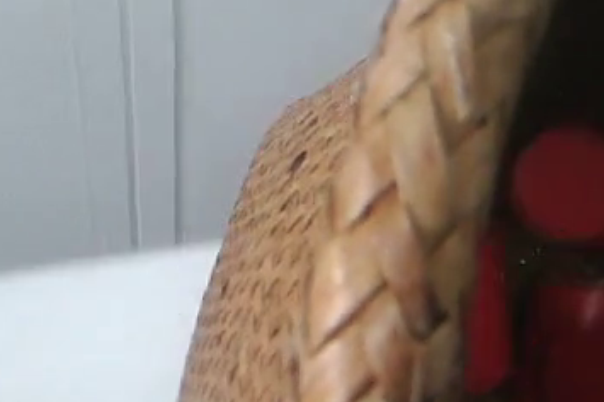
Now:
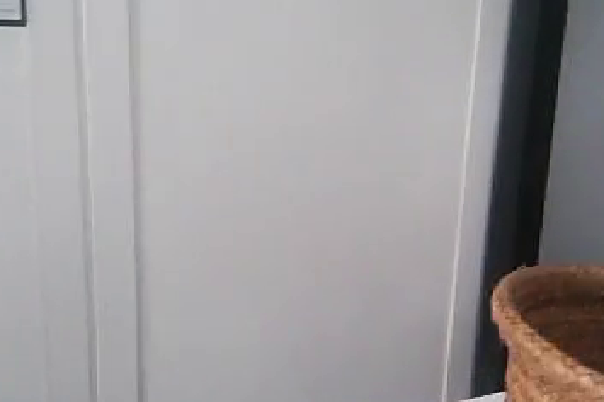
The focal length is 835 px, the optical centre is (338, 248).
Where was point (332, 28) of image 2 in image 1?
out of view
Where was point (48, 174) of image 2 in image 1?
out of view
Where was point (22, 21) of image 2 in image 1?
out of view
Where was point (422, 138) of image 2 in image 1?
out of view
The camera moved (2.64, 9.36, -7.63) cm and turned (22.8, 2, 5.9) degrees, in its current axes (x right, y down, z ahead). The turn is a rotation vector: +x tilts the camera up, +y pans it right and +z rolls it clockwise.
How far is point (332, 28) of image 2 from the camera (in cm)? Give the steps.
In image 1: out of view, so can't triangulate
Depth by eye ≈ 111.0 cm
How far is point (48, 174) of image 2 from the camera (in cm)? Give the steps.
In image 1: out of view, so can't triangulate
Depth by eye ≈ 96.9 cm
